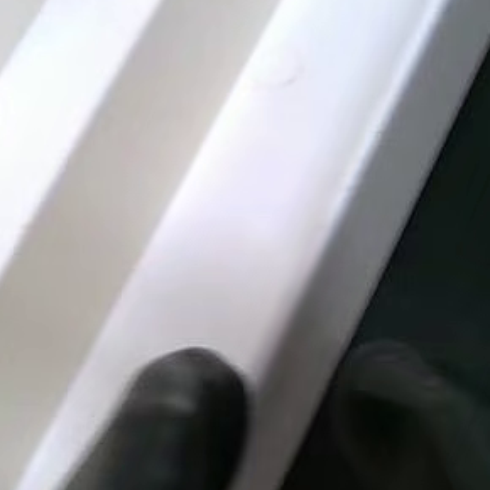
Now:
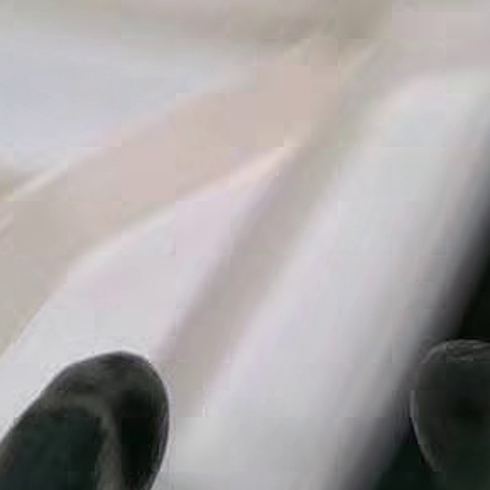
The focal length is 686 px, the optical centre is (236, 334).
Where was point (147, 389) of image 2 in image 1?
on the gripper
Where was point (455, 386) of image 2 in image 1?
on the gripper
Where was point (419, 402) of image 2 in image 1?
on the gripper
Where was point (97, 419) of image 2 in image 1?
on the gripper
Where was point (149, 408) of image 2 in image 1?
on the gripper
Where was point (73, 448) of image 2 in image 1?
on the gripper
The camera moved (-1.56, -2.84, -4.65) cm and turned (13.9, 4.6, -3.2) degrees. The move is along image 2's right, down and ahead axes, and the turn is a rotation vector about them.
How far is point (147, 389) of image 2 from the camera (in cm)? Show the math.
Same point in image 1: it moves with the camera, so can't triangulate
Depth by eye ≈ 9.2 cm
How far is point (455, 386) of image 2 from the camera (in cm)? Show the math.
Same point in image 1: it moves with the camera, so can't triangulate
Depth by eye ≈ 9.2 cm
